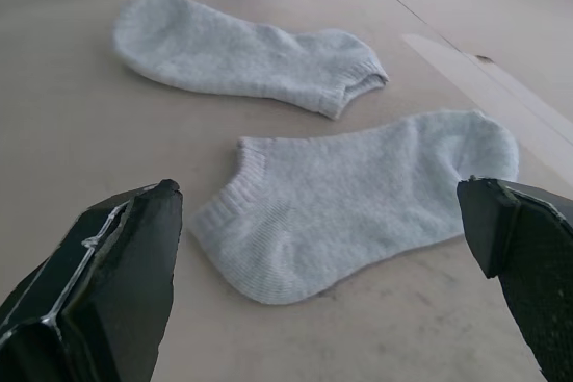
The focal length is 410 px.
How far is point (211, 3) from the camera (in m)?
0.326
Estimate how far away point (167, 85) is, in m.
0.248
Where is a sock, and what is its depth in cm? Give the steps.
Pixel: (185, 45)
Edge pixels: (114, 28), (383, 86)
Size in the image = √((383 - 114)² + (86 - 28)²) = 275 px
Real size ≈ 18.6 cm
Distance from the camera = focal length · real size / size in the image = 410 · 18.6 / 275 = 27.7 cm
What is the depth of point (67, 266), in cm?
6.2
